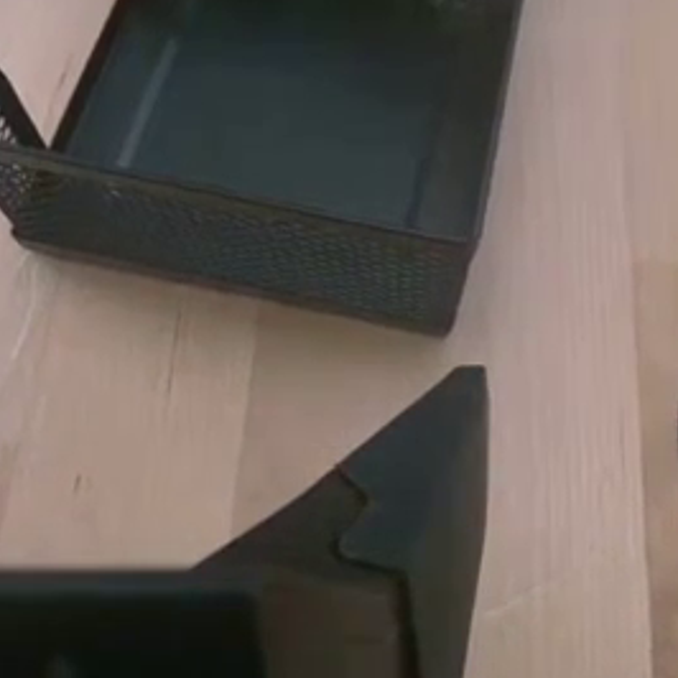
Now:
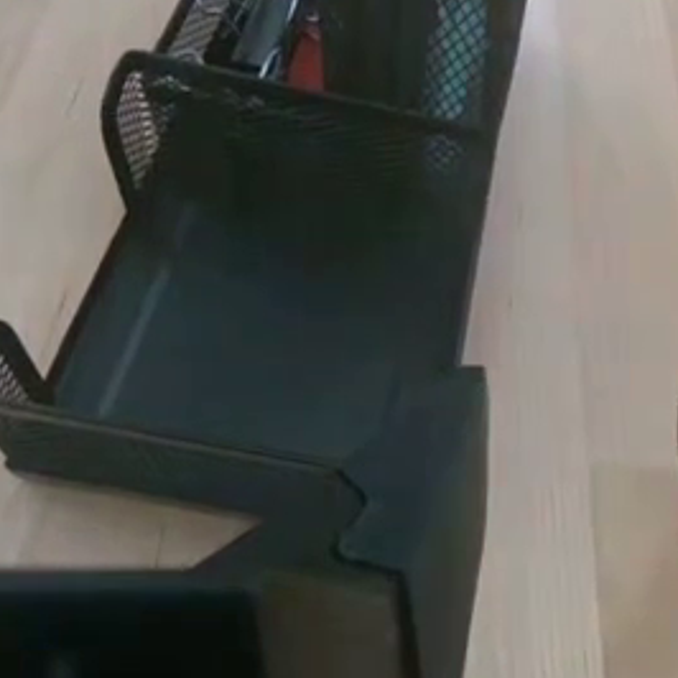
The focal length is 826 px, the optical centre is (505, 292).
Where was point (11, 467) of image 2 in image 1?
[18, 237]
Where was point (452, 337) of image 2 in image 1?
[487, 127]
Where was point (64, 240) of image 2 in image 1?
[64, 6]
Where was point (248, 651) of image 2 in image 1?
on the gripper
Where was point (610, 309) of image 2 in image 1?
[658, 99]
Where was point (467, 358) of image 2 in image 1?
[503, 144]
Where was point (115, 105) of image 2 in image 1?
out of view
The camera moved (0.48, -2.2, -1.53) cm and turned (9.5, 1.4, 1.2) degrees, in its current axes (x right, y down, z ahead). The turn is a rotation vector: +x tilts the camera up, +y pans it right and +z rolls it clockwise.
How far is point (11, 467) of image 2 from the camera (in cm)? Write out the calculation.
Same point in image 1: (18, 237)
Lens distortion: small
Without the rotation = (18, 237) rotated by (-9.5, -1.4, -1.2) degrees = (-11, 385)
Parallax in y = 385 - 467 = -82 px
Pixels from centre = 385 - 292 = 93 px
Depth = (focal length * move down - pixels from centre * move ahead) / parallax = (826 * (-2.2) - 93 * (-1.53)) / (-82) = (-1817.2 - (-142.29)) / (-82) = -1674.91 / (-82) = 20.4 cm
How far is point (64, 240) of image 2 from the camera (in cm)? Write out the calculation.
Same point in image 1: (64, 6)
Lens distortion: small
Without the rotation = (64, 6) rotated by (-9.5, -1.4, -1.2) degrees = (52, 159)
Parallax in y = 159 - 240 = -81 px
Pixels from centre = 159 - 292 = -133 px
Depth = (focal length * move down - pixels from centre * move ahead) / parallax = (826 * (-2.2) - (-133) * (-1.53)) / (-81) = (-1817.2 - 203.49) / (-81) = -2020.69 / (-81) = 24.9 cm
